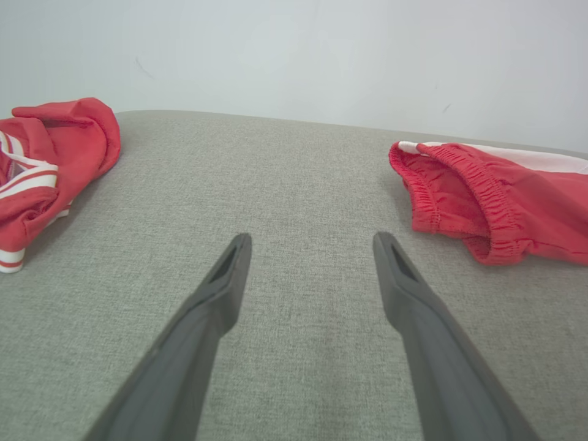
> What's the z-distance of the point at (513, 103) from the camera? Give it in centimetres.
55.0 cm
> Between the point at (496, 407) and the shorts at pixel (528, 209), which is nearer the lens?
the point at (496, 407)
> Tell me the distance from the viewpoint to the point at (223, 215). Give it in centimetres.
24.2 cm
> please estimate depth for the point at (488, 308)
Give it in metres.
0.182 m
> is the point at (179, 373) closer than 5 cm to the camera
no
